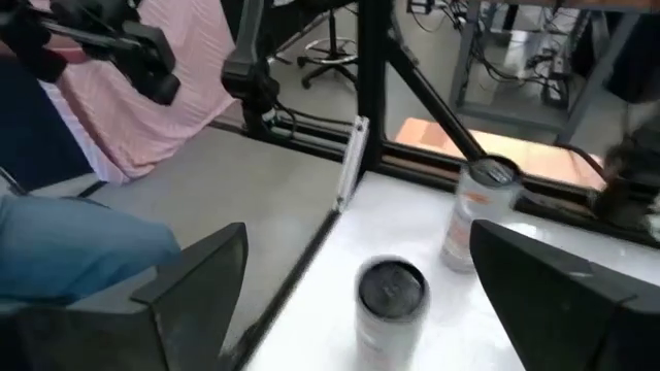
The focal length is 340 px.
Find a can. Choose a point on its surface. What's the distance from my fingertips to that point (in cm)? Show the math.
Where the fingertips would meet: pixel (362, 242), depth ~ 10.9 cm
Can: pixel (393, 293), depth ~ 26.1 cm
Ahead = object depth - fingertip depth = 26.1 - 10.9 = 15.2 cm
Right of the fingertips ~ 3.9 cm
Down from the fingertips ~ 6.6 cm
Distance = sqrt(ahead**2 + right**2 + down**2) = sqrt(15.2**2 + 3.9**2 + 6.6**2) = 17.0 cm
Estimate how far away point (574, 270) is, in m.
0.069
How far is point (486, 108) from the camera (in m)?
1.789
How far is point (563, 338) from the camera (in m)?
0.069
